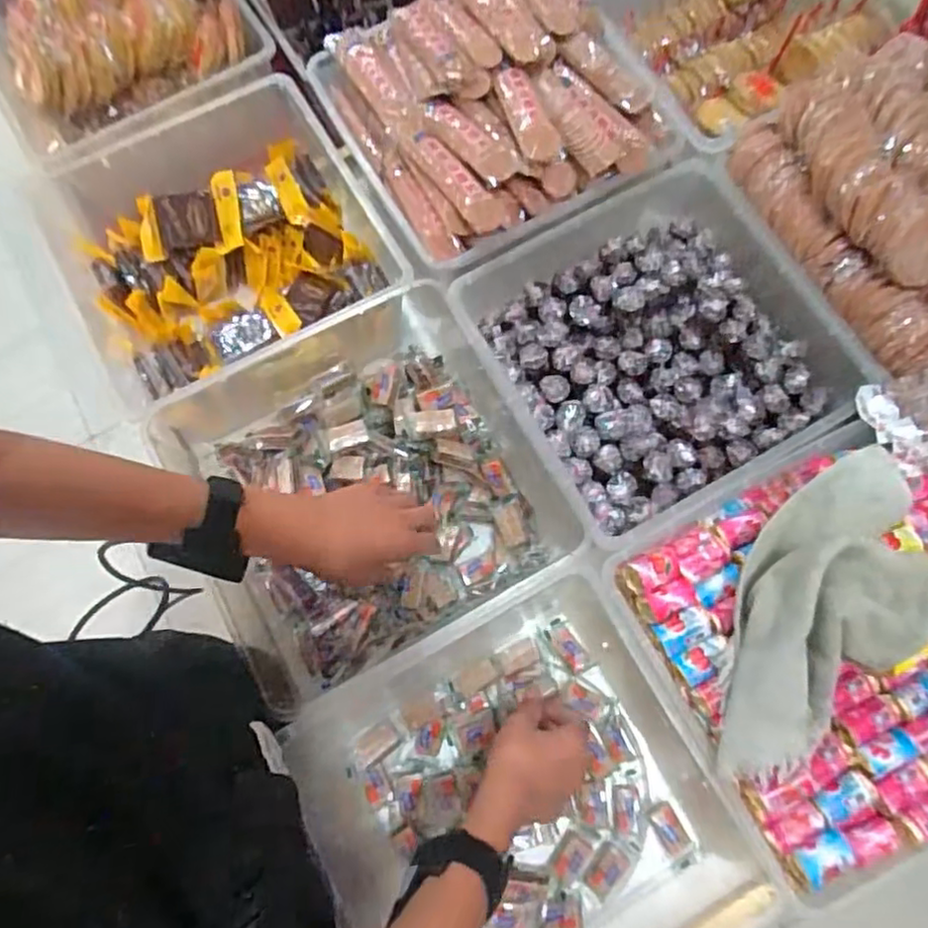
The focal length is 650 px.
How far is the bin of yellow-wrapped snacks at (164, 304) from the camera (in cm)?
67.1
